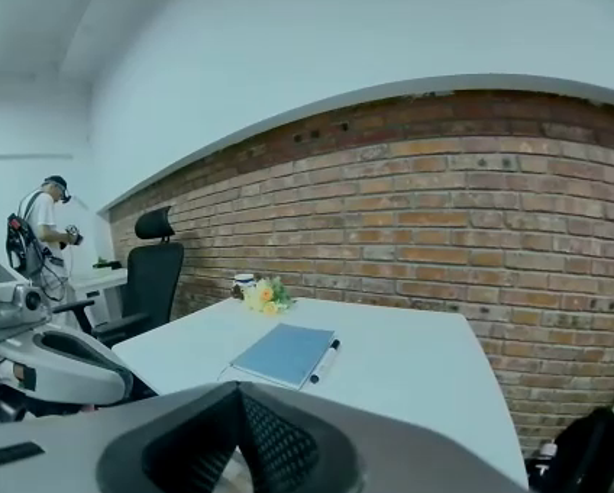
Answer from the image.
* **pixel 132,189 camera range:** 132.4 cm.
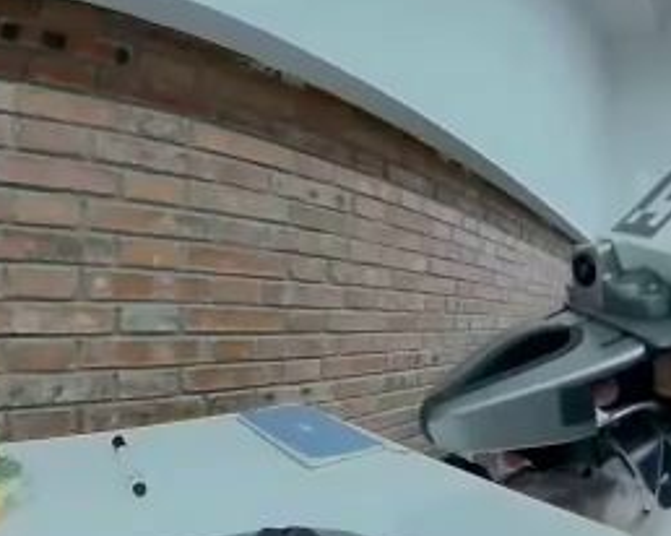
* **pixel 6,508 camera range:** 26.0 cm.
